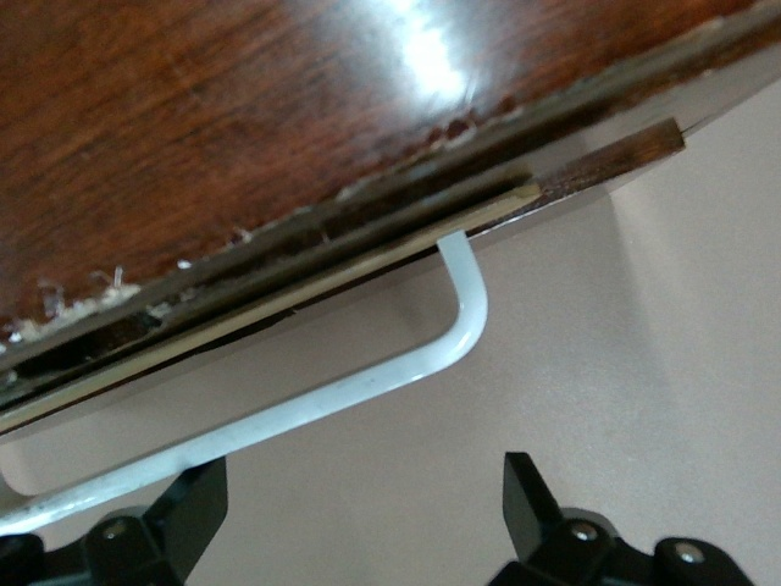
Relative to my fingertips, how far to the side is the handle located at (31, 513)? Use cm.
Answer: left by 9.1 cm
